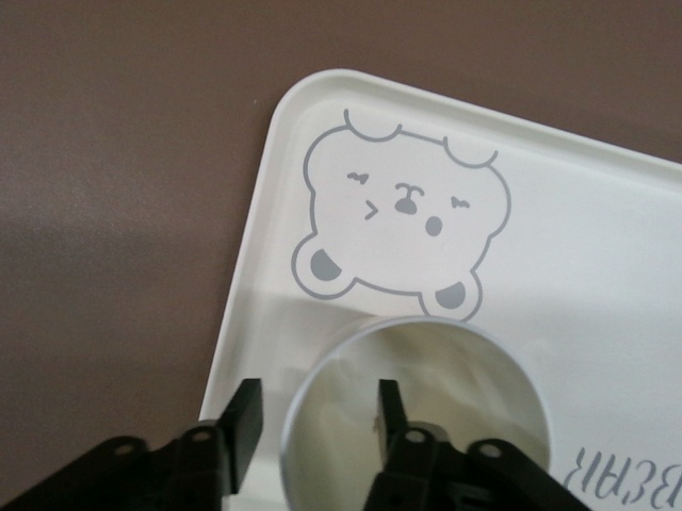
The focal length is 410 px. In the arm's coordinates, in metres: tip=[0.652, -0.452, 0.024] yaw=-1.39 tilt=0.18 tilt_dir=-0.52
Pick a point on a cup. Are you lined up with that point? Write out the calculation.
Cup: at (449, 393)
Spot straight below the gripper: (316, 400)
Offset right in the image: about 0.060 m
Offset up in the image: about 0.001 m
Image right, in the arm's axes = (cos(yaw), sin(yaw)) = (cos(-1.39), sin(-1.39)) = (0.180, -0.984)
Image up, in the arm's axes = (-sin(yaw), cos(yaw)) = (0.984, 0.180)
Move = offset right * image right + offset up * image up = 0.060 * (0.180, -0.984) + 0.001 * (0.984, 0.180) = (0.012, -0.059) m
Goal = tip + move = (0.652, -0.452) + (0.012, -0.059) = (0.664, -0.511) m
Length of the move = sqrt(0.012^2 + (-0.059)^2) = 0.060 m
Lined up (within 0.02 m)? 0.060 >= 0.02, so no
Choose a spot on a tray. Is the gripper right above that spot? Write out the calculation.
Tray: at (596, 235)
Spot straight below the gripper: (316, 400)
Offset right in the image: about 0.145 m
Offset up in the image: about 0.074 m
Image right, in the arm's axes = (cos(yaw), sin(yaw)) = (cos(-1.39), sin(-1.39)) = (0.180, -0.984)
Image up, in the arm's axes = (-sin(yaw), cos(yaw)) = (0.984, 0.180)
Move = offset right * image right + offset up * image up = 0.145 * (0.180, -0.984) + 0.074 * (0.984, 0.180) = (0.099, -0.129) m
Goal = tip + move = (0.652, -0.452) + (0.099, -0.129) = (0.751, -0.581) m
Length of the move = sqrt(0.099^2 + (-0.129)^2) = 0.163 m
Lined up (within 0.02 m)? 0.163 >= 0.02, so no
